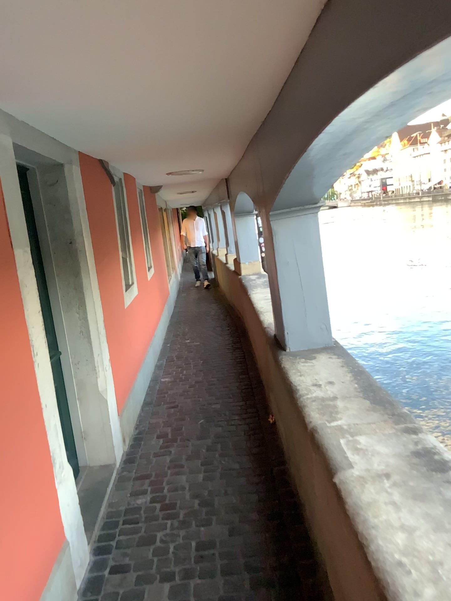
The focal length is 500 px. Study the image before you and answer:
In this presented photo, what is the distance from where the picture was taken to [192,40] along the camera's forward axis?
4.41 ft

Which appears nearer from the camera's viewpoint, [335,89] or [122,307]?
[335,89]

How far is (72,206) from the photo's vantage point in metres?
2.96

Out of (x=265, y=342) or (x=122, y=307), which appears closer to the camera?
(x=265, y=342)

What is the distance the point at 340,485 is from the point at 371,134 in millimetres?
1109

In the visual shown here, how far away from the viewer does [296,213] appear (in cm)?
294

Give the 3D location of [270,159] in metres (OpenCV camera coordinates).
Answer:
(0.23, -0.67, 2.49)

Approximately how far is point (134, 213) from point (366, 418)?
11.2 feet

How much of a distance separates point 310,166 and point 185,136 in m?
1.03

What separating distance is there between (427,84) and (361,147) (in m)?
0.75

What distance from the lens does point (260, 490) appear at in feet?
8.95

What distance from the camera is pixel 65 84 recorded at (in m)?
1.62

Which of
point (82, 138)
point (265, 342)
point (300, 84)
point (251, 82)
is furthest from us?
point (265, 342)

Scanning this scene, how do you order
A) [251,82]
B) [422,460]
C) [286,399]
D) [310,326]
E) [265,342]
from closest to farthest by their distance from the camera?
[422,460] → [251,82] → [286,399] → [310,326] → [265,342]

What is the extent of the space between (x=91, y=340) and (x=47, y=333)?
88cm

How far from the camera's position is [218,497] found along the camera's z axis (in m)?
2.70

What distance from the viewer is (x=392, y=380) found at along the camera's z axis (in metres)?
2.37

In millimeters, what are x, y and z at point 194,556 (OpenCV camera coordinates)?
(-132, 1178, 2236)

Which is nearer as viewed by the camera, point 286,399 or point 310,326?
point 286,399

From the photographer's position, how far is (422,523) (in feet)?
4.35

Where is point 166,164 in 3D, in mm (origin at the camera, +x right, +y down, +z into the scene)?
(-485, -1091, 4195)

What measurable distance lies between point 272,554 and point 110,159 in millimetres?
2758

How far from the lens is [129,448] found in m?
3.43
